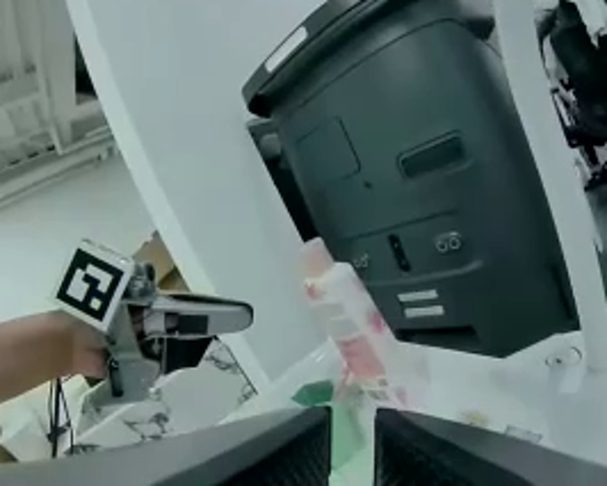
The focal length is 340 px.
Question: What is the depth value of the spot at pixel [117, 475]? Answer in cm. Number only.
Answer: 5.7

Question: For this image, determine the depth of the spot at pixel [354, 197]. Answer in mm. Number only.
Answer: 718

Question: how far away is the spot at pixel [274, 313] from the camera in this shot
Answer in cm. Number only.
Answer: 75.9

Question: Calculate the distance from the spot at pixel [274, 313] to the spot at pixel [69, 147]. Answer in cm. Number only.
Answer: 368.1

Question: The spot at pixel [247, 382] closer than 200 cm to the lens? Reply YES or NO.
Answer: YES

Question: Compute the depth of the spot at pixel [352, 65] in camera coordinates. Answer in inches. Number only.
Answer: 23.3

